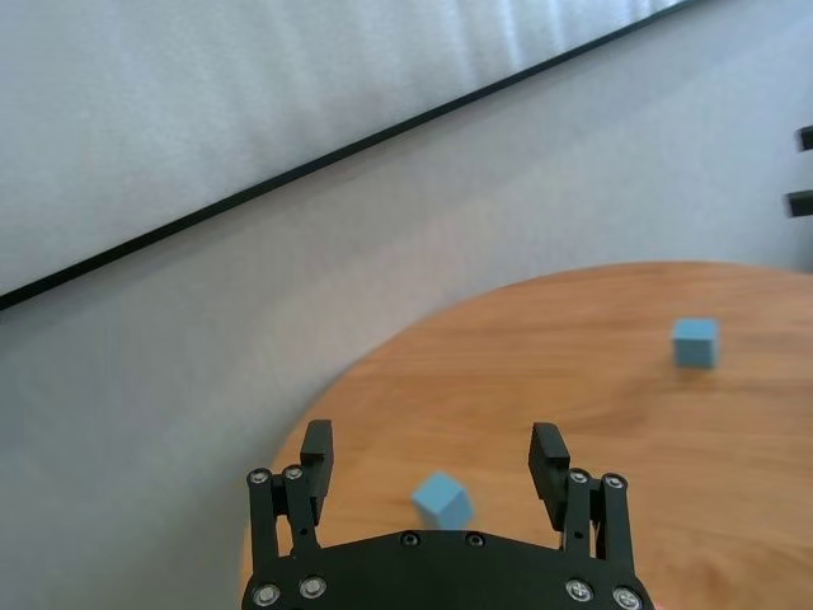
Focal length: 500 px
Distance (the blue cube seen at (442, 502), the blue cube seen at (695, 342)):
9.8 in.
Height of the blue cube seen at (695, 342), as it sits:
1.2 in.
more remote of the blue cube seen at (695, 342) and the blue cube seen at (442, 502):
The blue cube seen at (695, 342).
